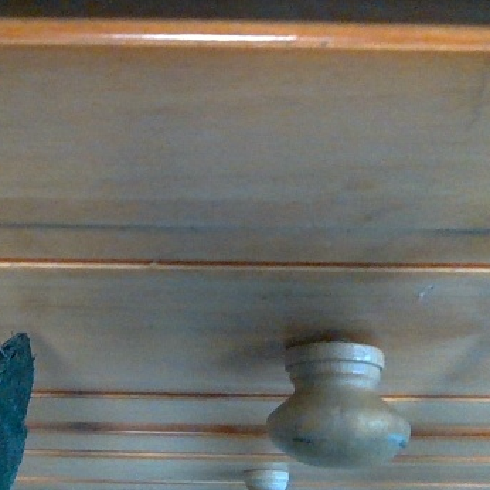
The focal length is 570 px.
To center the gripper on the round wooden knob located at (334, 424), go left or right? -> right
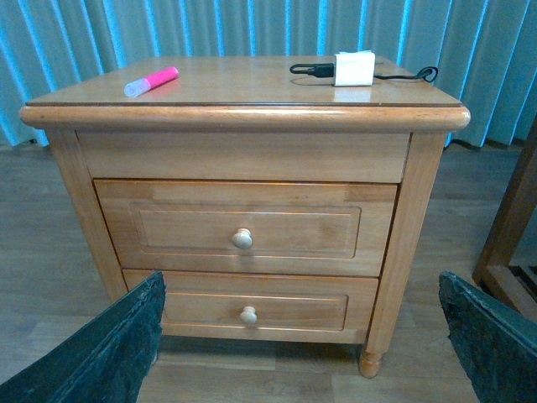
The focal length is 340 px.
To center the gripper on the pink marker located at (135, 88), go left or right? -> left
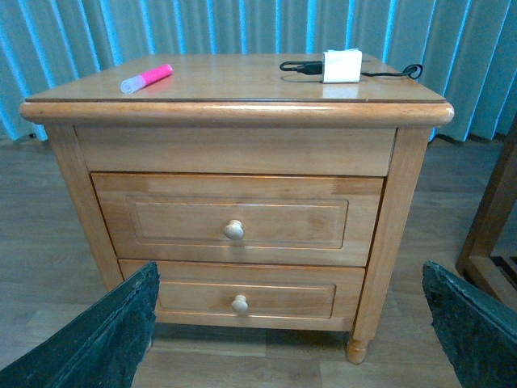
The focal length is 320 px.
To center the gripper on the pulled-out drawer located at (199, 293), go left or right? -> left
